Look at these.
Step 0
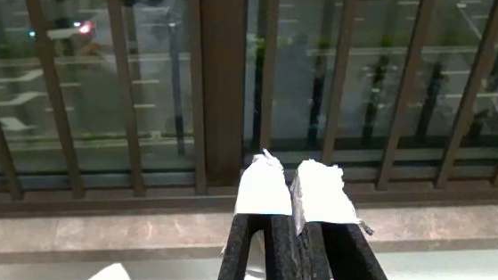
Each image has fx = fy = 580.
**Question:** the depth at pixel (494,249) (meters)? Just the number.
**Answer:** 1.193

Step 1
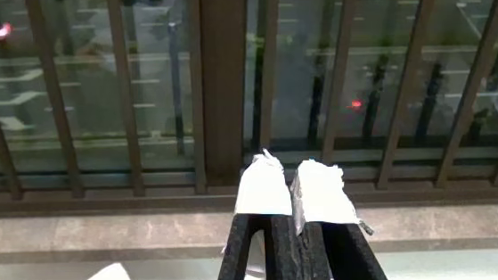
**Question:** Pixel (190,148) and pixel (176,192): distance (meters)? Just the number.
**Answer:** 0.097

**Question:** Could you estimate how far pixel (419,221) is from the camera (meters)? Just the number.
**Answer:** 1.178

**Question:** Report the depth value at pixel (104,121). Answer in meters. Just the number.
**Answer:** 1.106

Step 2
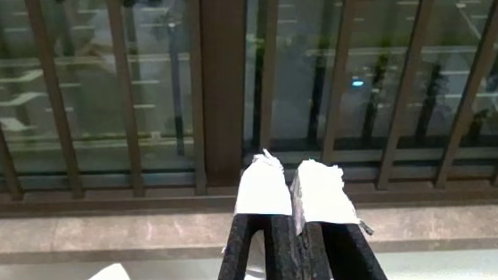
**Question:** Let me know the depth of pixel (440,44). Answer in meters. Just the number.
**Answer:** 1.027

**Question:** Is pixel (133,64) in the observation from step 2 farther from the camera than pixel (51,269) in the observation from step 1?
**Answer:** Nope

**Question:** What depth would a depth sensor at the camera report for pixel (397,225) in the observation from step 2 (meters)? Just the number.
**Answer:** 1.171

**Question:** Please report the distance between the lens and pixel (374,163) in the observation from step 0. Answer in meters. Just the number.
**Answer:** 1.186

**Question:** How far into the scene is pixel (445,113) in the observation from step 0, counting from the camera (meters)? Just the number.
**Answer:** 1.132

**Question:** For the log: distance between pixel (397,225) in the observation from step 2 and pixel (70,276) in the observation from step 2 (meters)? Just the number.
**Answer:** 0.693

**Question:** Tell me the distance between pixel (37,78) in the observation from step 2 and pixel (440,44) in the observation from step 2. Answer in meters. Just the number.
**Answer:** 0.707

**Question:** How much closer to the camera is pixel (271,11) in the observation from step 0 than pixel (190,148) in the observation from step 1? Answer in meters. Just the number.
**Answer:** 0.221

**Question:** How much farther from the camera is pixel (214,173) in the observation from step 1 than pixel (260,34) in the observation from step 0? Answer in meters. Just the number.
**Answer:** 0.180

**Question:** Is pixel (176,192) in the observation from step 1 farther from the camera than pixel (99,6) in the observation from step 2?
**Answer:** Yep

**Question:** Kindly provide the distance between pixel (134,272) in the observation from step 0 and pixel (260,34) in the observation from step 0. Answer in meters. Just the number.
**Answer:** 0.566

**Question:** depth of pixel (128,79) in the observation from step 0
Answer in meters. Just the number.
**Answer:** 1.036

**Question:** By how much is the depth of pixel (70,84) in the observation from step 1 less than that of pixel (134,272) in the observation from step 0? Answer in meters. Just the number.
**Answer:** 0.159

